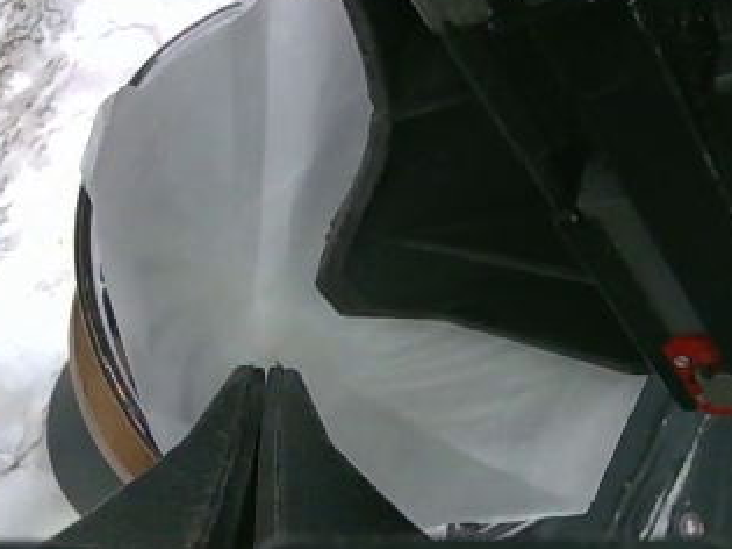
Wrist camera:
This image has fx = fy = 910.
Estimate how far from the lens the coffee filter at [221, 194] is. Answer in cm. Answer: ~18.7 cm
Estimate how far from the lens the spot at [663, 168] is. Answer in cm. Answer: ~9.8 cm
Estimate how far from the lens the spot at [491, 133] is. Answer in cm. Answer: ~13.7 cm
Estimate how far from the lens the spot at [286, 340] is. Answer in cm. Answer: ~19.7 cm
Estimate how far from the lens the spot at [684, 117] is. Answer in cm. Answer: ~9.1 cm
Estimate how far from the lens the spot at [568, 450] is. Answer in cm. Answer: ~18.8 cm
